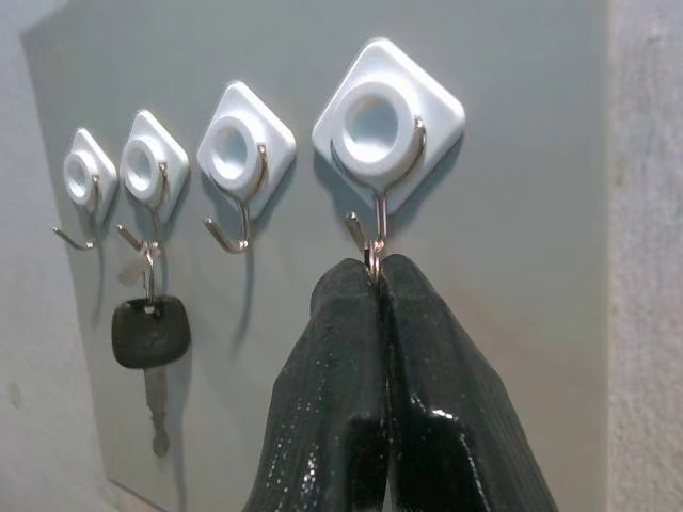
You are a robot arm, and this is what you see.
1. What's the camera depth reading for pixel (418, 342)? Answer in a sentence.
It's roughly 6.7 centimetres from the lens.
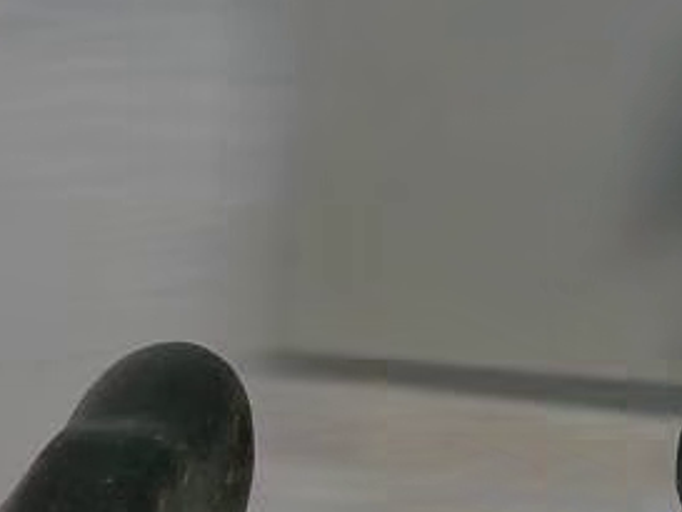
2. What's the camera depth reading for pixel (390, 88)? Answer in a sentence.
It's roughly 19.3 centimetres from the lens.
